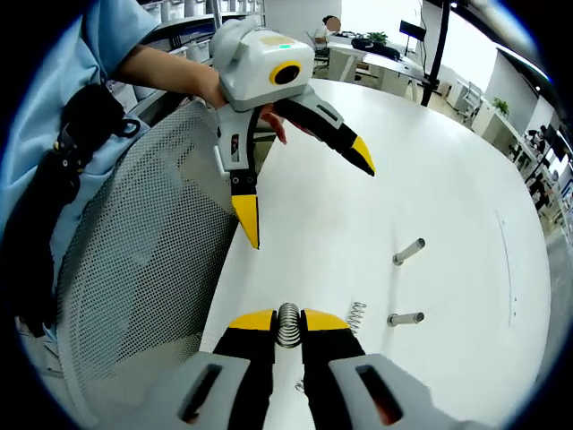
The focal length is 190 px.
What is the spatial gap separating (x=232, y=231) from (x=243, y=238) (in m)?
0.045

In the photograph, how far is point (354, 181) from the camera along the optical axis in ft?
0.932

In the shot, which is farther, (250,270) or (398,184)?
(398,184)

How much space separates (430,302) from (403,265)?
0.070m

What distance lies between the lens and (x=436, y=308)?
0.181 meters

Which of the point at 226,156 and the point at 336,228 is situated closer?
the point at 226,156

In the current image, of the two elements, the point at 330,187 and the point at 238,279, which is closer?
the point at 238,279

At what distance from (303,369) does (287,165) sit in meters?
0.292

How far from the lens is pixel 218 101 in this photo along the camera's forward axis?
5.93 inches

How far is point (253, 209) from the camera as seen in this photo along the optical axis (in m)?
0.153

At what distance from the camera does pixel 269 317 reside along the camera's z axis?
0.300 ft

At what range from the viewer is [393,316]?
17.9cm

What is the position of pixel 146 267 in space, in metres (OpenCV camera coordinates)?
(-0.162, 0.051, 0.164)

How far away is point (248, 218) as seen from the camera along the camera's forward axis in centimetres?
15.3

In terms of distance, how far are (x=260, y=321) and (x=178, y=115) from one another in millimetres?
234

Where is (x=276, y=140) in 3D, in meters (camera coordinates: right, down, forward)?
(-0.026, -0.156, 0.336)

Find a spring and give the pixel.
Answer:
[286, 321]

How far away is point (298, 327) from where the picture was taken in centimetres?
9.8
